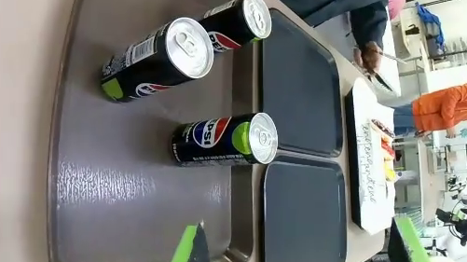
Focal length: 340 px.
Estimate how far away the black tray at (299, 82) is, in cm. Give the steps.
Physical size ≈ 27.0 cm
Edges: (296, 25), (304, 153)
Apparent size = √((304 − 296)² + (153 − 25)²) = 128 px
Depth = focal length × physical size ÷ apparent size = 340 × 27.0 ÷ 128 = 71.7 cm
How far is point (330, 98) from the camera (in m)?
0.800
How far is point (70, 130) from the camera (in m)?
0.275
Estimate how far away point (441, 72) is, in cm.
421.1
